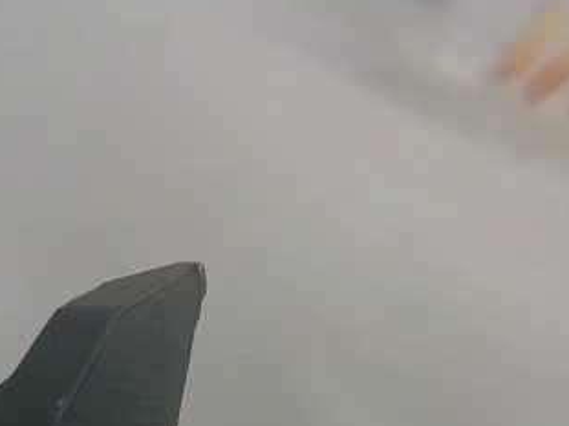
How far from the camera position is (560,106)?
0.200 m

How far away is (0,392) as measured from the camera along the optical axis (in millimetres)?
68

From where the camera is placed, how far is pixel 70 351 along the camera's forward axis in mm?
71

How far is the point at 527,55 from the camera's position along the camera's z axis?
20.8cm

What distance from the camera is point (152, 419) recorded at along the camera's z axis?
0.272 ft
